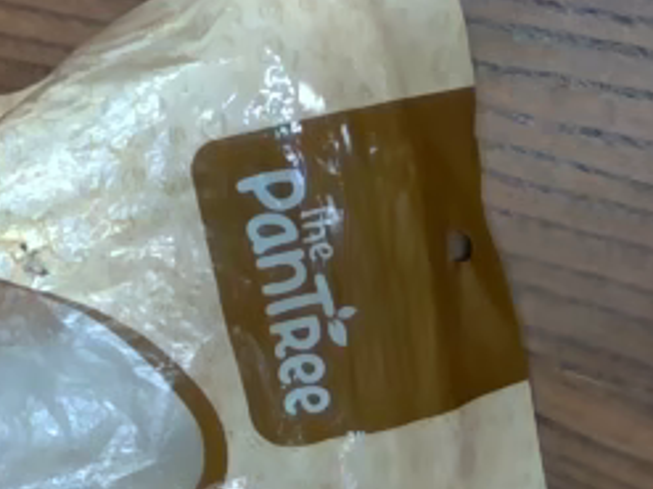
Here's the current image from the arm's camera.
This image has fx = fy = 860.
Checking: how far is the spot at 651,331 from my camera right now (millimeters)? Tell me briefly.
In camera coordinates, the spot at 651,331 has a depth of 199 mm.
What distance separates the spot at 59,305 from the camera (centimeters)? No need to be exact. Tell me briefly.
Measured from the camera, the spot at 59,305 is 18 cm away.
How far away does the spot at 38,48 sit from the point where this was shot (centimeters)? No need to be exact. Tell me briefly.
Seen from the camera, the spot at 38,48 lies at a depth of 21 cm.
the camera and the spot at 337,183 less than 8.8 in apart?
Yes.
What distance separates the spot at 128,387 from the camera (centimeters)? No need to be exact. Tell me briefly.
The spot at 128,387 sits 18 cm from the camera.
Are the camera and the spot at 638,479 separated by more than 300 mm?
No.
